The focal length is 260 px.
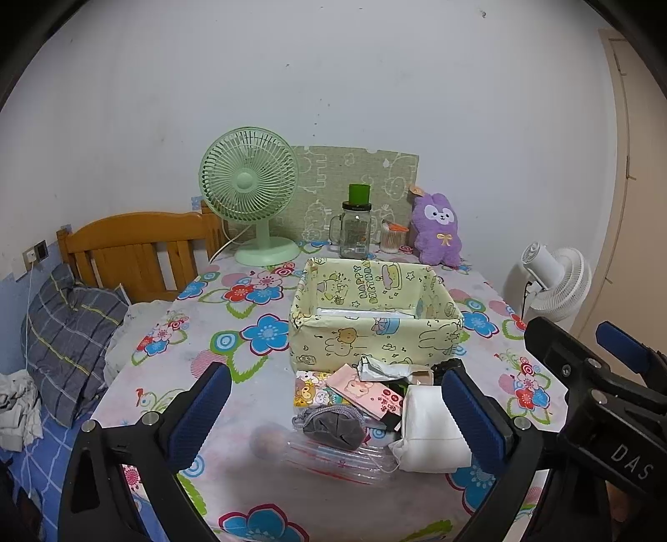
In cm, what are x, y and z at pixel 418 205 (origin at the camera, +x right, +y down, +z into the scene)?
(22.5, -23.4, 65.2)

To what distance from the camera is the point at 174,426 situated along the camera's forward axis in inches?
2.35

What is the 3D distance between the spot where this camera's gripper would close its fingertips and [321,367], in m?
0.17

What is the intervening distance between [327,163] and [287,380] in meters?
0.57

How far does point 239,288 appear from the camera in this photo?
0.49 m

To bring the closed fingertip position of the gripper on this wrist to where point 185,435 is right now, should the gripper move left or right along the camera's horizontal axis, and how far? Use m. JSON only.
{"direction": "left", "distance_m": 0.049}

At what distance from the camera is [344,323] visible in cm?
25.5

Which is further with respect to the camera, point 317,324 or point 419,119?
point 419,119

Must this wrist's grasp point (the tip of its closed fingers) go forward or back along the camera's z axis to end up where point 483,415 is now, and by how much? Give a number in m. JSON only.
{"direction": "back", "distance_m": 0.060}

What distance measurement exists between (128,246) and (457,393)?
1.01 m

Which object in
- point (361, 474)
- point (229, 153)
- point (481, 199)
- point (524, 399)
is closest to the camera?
point (361, 474)

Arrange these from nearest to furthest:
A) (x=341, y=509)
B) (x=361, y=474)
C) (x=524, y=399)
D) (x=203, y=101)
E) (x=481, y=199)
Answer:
(x=341, y=509), (x=361, y=474), (x=524, y=399), (x=203, y=101), (x=481, y=199)

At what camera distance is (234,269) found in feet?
1.86

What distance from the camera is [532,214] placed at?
701 mm

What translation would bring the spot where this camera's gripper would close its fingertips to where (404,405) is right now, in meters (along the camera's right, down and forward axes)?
(0.067, 0.076, 0.097)

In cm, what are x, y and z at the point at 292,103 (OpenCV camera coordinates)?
(-11.7, -50.7, 54.9)

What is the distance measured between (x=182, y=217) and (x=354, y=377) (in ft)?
2.28

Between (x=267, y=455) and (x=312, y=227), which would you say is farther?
(x=312, y=227)

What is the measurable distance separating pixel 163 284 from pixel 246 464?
0.83 m

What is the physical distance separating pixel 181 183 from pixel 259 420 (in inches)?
28.45

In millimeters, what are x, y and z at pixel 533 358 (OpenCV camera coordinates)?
(330, 113, 324)

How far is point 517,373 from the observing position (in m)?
0.30

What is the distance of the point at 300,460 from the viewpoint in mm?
208

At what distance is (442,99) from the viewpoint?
1.757ft

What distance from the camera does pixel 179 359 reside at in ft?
1.01

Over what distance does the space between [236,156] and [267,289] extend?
0.28 m

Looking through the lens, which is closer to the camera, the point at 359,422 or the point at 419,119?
the point at 359,422
